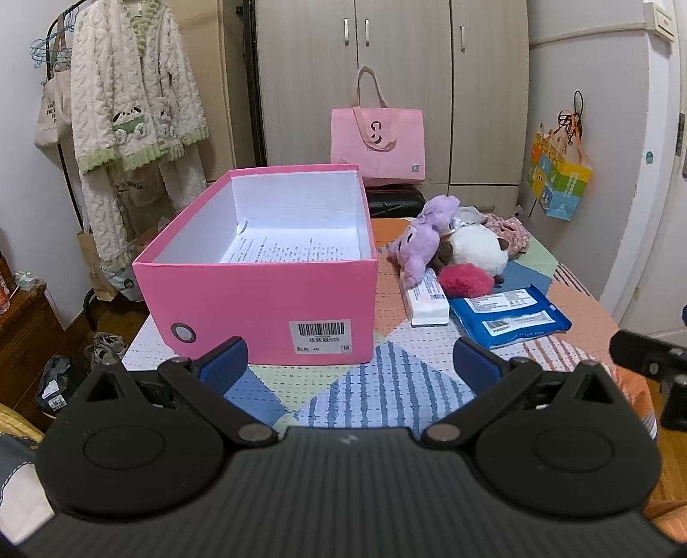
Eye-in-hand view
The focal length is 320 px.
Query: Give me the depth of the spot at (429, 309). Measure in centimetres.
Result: ~31.9 centimetres
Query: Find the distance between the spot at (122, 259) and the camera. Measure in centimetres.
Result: ~84.8 centimetres
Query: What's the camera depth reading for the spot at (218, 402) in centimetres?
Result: ~7.2 centimetres
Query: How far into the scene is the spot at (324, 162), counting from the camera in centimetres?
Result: ~113.5 centimetres
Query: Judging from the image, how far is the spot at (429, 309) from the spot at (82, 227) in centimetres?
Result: ~152.8 centimetres
